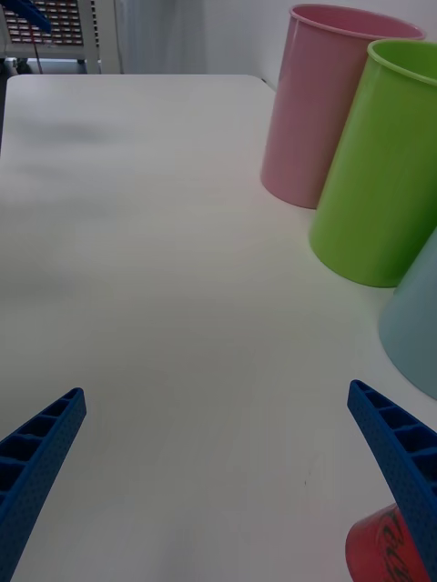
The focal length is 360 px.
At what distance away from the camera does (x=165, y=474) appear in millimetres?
268

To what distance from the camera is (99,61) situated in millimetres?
2709

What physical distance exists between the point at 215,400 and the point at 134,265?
0.614ft

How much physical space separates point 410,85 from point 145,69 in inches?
85.14

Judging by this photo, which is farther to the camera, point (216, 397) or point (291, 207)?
point (291, 207)

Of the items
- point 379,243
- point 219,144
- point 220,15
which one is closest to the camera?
point 379,243

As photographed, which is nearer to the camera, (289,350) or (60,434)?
(60,434)

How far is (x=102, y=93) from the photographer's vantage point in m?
0.751

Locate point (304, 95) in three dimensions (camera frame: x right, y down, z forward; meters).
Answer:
(0.109, -0.242, 0.431)

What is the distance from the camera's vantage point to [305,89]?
1.401ft

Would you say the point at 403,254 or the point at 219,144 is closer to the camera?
the point at 403,254

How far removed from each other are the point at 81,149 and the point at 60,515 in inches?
20.71

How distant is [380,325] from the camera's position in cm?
38.4

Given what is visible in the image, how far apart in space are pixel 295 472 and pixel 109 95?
785 mm

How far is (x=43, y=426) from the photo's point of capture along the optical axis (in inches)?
4.68

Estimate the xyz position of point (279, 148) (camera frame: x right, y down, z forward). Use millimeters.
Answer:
(90, -204, 501)

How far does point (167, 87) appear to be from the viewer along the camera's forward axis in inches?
31.76

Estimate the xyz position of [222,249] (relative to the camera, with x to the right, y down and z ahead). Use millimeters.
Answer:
(10, -55, 449)

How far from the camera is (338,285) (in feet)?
1.400

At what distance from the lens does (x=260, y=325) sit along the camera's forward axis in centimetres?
37.4

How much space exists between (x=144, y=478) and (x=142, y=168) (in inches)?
17.73

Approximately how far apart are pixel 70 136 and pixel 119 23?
241.7cm

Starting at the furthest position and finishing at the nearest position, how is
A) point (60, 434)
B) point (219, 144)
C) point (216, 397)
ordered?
point (219, 144)
point (216, 397)
point (60, 434)
